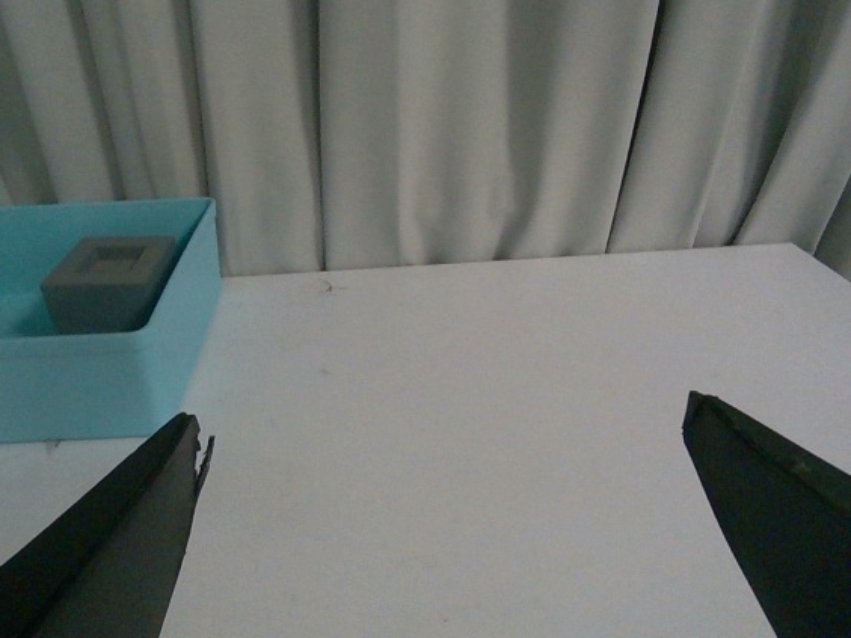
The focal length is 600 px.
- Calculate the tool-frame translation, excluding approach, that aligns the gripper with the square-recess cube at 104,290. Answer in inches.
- 8.9 inches left / 7.1 inches down
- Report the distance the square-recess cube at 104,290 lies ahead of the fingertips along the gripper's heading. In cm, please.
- 34.5 centimetres
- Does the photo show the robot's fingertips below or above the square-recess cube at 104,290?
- below
